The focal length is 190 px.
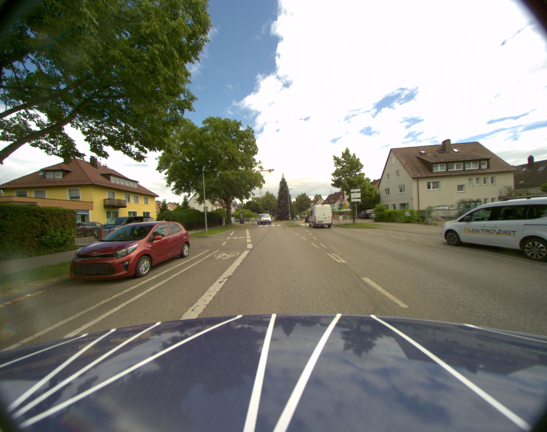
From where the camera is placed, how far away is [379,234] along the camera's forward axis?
14.4 m

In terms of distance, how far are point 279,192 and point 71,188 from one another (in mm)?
37660

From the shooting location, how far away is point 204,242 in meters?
13.2

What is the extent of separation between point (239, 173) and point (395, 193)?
28.6 meters

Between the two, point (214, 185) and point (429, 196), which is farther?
point (429, 196)

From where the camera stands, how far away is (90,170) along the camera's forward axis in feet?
92.8

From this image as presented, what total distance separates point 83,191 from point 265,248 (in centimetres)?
2915

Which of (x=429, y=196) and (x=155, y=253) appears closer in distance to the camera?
(x=155, y=253)

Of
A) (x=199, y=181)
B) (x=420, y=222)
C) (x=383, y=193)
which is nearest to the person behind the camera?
(x=420, y=222)

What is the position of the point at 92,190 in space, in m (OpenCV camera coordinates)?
(-23.80, -3.63, 25.14)

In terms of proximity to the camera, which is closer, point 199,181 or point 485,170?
point 199,181

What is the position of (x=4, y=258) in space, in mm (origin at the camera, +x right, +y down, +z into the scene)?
(-9750, 1448, 6939)

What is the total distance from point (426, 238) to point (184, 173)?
22.4 m

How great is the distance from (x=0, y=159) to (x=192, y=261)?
17.6 ft

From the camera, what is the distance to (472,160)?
2891cm

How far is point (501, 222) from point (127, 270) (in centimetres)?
1116

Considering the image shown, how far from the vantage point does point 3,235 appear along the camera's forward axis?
6933 millimetres

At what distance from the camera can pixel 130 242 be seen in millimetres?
5422

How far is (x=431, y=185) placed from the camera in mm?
32665

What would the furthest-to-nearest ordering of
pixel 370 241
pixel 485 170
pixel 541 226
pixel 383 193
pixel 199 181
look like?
pixel 383 193, pixel 485 170, pixel 199 181, pixel 370 241, pixel 541 226

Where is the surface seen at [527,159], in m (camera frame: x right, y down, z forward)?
(44.80, -10.32, 33.97)

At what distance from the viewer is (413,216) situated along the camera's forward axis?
803 inches

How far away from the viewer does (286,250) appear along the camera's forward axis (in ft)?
29.9
